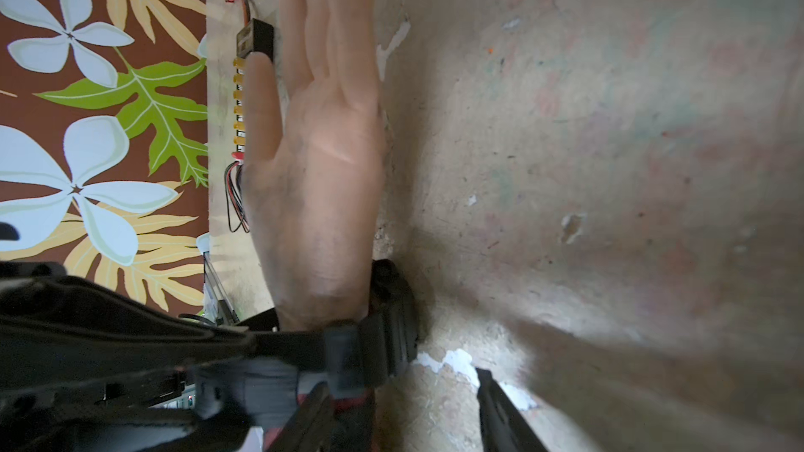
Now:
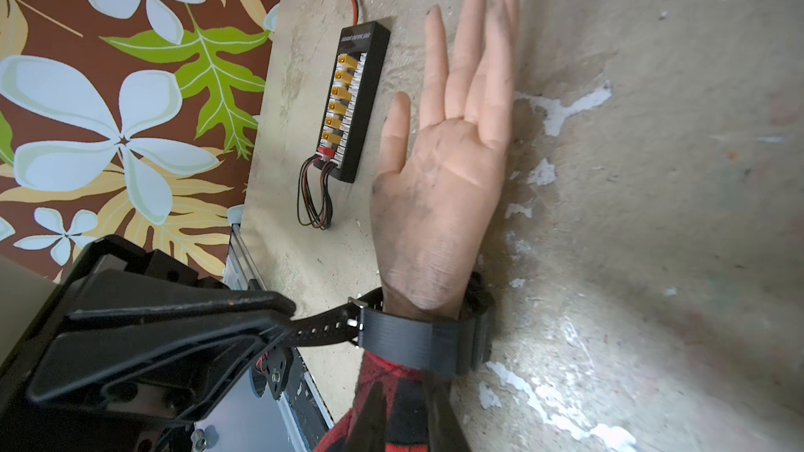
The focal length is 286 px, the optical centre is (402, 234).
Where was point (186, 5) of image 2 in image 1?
[115, 48]
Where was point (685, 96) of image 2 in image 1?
[454, 6]
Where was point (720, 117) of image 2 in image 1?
[478, 17]
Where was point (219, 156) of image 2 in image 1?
[177, 189]
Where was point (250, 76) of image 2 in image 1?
[194, 105]
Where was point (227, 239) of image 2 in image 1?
[201, 268]
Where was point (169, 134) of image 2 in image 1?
[122, 175]
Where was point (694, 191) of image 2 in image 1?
[473, 95]
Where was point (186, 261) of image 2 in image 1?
[161, 296]
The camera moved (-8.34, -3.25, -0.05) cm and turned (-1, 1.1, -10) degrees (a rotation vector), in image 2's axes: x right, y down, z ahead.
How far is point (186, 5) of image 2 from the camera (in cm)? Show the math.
Match in image 1: (115, 48)
Lens distortion: small, but non-square pixels can throw off triangulation
Depth by eye ≈ 48.1 cm
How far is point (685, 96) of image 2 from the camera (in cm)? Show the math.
Match in image 1: (454, 6)
Lens distortion: small, but non-square pixels can throw off triangulation
Depth by eye ≈ 11.9 cm
